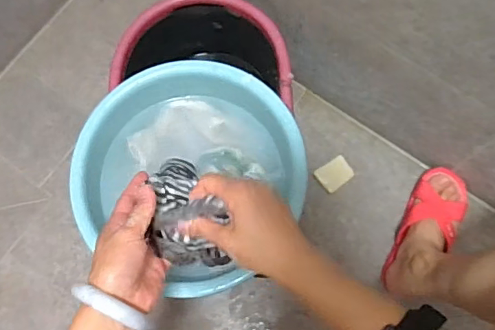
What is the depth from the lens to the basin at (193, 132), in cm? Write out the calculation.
Opposite edges: (69, 178), (308, 178)
Actual size across the view ≈ 30.1 cm
Size in pixels = 308 − 69 = 239 px
Focal length ≈ 510 px
Depth = focal length × actual size ÷ size in pixels = 510 × 30.1 ÷ 239 = 64.2 cm
